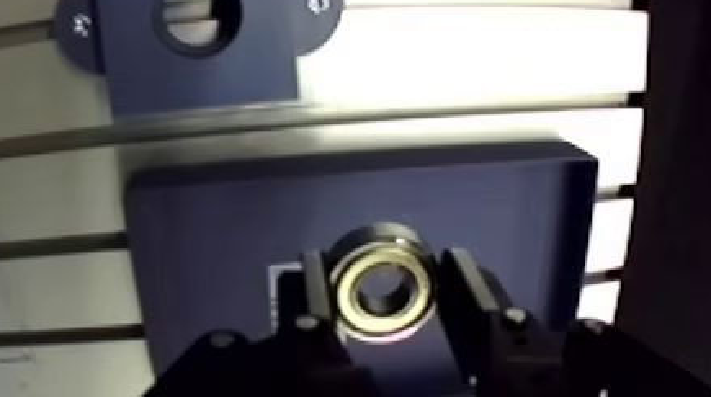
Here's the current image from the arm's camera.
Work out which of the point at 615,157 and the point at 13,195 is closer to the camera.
point at 13,195
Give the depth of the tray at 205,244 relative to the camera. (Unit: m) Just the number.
0.277
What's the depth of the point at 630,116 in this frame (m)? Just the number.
0.304
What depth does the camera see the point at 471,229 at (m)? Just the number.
0.302
